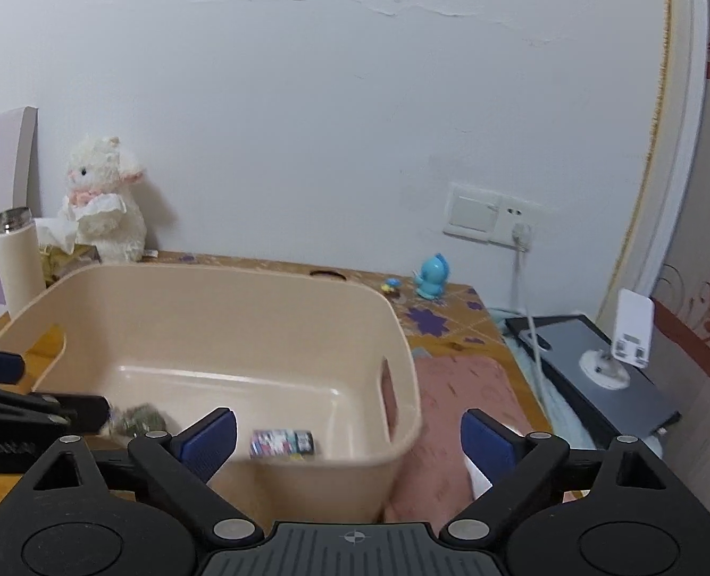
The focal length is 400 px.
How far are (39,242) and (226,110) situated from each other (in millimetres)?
351

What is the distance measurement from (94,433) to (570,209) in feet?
2.48

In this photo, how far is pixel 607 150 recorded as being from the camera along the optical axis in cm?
59.9

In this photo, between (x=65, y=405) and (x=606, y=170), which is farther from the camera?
(x=606, y=170)

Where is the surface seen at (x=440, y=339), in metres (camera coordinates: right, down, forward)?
(0.114, 0.068, 0.523)

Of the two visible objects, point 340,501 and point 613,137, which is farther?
point 613,137

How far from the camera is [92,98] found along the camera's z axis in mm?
533

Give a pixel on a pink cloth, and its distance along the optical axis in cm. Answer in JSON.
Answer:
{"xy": [461, 383], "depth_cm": 32.6}

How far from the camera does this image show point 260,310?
357 mm

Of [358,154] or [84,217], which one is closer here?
[84,217]

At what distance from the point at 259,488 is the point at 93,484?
134mm

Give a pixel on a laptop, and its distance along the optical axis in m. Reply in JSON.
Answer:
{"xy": [582, 392], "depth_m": 0.512}

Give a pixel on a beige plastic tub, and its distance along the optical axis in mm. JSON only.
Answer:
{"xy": [229, 289], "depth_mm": 349}

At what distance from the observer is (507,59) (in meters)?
0.54

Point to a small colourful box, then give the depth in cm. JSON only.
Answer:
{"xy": [282, 445], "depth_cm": 28.7}

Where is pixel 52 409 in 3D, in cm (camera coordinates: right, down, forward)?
(-11.9, 4.5, 11.6)

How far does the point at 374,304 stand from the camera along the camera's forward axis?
34.0 centimetres

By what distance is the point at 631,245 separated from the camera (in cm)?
67.0

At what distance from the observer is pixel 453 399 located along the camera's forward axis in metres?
0.31

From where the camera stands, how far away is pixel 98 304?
32.9cm

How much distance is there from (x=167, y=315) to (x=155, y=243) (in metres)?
0.38
